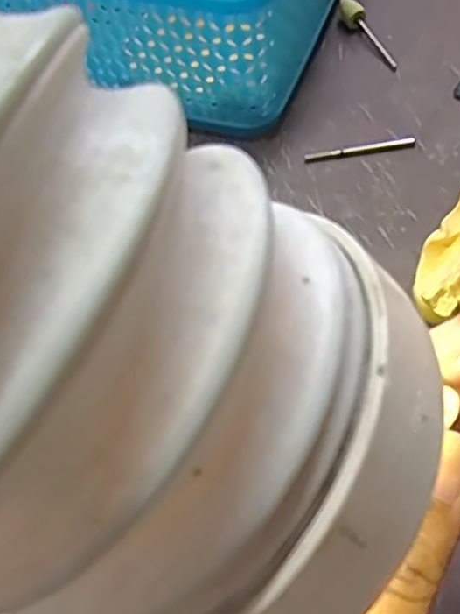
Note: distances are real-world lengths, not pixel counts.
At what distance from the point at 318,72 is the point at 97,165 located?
255 millimetres

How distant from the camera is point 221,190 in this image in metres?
0.064

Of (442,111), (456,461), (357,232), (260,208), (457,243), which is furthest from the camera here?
(442,111)

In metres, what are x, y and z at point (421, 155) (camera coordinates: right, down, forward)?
(0.076, -0.060, 0.254)

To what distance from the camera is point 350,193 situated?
0.248 meters

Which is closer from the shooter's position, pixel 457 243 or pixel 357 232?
pixel 457 243

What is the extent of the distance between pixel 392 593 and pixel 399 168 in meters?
0.180

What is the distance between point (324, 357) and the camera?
63 millimetres

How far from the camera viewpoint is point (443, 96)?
0.268 m

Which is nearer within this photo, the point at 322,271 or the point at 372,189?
the point at 322,271

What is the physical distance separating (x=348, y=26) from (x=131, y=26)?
0.356 ft

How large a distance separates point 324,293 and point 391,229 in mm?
178

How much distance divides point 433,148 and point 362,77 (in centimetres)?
5.0

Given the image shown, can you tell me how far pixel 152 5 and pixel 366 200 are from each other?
0.103 m

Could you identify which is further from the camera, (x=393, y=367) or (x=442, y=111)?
(x=442, y=111)

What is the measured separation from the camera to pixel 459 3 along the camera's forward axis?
295mm

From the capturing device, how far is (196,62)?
24.3 centimetres

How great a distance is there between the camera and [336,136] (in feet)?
0.855

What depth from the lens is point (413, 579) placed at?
11.1 cm

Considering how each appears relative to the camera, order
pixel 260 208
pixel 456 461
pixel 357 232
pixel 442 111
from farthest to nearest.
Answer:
pixel 442 111 → pixel 357 232 → pixel 456 461 → pixel 260 208

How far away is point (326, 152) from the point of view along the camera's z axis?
0.255m

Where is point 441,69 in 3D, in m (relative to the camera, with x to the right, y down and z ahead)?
(0.091, -0.102, 0.275)

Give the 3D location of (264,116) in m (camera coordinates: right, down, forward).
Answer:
(0.014, -0.076, 0.260)
